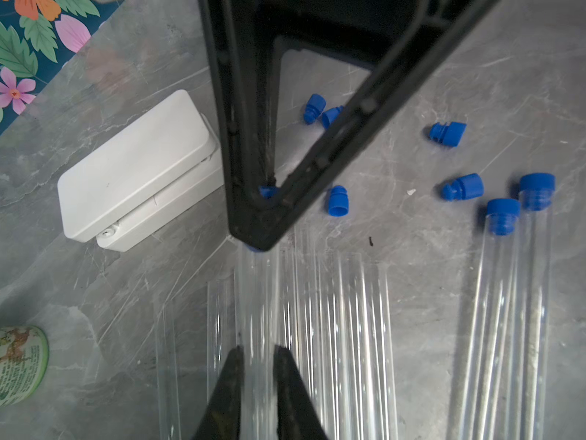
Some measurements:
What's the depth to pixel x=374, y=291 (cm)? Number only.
18.3
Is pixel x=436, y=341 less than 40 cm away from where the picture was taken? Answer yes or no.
Yes.
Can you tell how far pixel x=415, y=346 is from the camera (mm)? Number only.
170
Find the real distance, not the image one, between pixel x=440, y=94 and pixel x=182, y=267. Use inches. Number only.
10.1
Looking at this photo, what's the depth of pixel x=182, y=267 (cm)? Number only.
21.2
